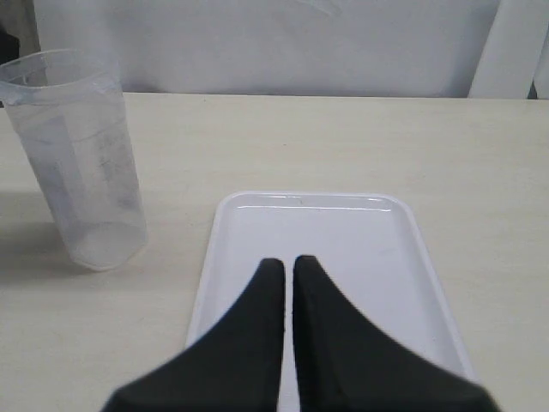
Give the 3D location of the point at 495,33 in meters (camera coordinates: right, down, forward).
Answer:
(0.328, -0.229, 0.631)

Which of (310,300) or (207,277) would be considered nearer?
(310,300)

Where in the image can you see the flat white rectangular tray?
[389, 257]

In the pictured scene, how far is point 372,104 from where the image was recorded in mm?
673

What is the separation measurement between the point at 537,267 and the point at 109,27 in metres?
0.632

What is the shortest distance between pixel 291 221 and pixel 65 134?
0.729 ft

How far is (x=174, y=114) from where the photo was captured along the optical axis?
2.070ft

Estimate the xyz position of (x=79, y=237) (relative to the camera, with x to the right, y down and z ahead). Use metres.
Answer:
(-0.159, 0.040, 0.348)

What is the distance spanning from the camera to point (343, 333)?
0.247 feet

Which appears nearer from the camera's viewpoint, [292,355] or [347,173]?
[292,355]

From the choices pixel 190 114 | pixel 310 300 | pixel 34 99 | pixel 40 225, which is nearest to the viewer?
pixel 310 300

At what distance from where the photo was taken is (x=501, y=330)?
1.080 feet

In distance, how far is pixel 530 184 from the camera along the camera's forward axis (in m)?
0.494

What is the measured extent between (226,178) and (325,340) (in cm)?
42.7

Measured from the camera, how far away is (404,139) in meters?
0.579

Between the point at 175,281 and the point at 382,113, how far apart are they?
42.1 cm

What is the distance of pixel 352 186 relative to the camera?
0.485m

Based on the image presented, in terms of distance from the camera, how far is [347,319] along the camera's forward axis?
0.081 m
